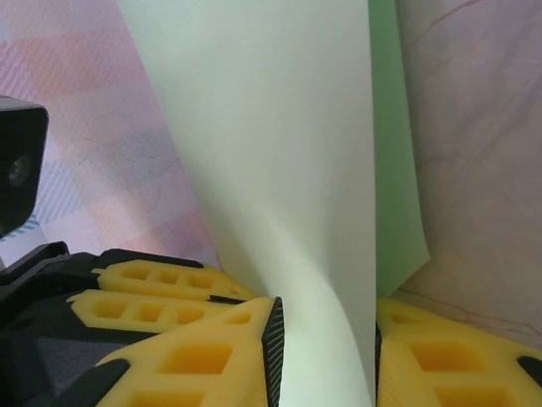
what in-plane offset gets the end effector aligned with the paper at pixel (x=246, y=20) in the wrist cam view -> Left: 18 mm, up: 63 mm
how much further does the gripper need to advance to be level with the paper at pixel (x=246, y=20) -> ~31 mm
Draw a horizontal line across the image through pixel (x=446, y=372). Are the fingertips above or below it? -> Above
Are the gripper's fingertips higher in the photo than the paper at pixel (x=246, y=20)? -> No
